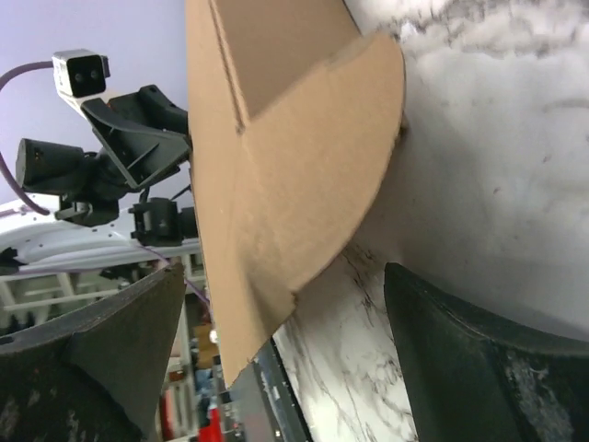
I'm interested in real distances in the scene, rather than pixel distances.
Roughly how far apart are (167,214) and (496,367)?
0.666m

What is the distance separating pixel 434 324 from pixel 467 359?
0.060ft

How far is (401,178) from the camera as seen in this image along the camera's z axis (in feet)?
0.475

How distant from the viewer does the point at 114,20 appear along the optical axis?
0.731 m

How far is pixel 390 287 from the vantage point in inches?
5.39

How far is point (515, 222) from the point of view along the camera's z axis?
99 millimetres

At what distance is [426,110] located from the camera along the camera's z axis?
127 mm

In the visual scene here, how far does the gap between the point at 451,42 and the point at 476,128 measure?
2.9 cm

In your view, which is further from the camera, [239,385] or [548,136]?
[239,385]

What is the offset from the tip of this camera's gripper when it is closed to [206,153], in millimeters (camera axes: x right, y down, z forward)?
(-55, -67, 93)

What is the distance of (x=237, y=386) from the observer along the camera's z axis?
74.8 centimetres

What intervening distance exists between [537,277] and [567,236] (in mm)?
15

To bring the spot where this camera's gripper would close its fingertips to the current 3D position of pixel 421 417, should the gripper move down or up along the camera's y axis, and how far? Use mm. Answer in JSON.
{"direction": "down", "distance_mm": 37}

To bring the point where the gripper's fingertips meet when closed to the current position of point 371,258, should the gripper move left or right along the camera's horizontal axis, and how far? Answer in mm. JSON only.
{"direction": "right", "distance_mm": 42}

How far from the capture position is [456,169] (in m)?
0.117

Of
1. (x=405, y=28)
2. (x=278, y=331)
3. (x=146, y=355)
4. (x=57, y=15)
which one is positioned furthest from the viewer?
(x=57, y=15)

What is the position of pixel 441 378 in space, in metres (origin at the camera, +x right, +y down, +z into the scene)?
(0.036, 0.038, 0.089)

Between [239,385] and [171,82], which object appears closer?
[239,385]

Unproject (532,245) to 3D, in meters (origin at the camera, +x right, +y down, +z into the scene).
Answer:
(0.063, 0.006, 0.096)

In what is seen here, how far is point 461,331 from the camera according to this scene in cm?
7.8

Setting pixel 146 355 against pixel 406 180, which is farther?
pixel 406 180

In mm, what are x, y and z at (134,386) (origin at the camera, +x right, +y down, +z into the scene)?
(-46, 46, 101)

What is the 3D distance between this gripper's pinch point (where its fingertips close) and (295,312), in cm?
16.4

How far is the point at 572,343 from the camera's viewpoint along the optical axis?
0.214 feet

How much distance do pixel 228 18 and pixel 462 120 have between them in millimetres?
99

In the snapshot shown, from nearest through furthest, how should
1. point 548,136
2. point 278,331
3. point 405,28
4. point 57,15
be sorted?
1. point 548,136
2. point 405,28
3. point 278,331
4. point 57,15

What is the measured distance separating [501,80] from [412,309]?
0.229ft
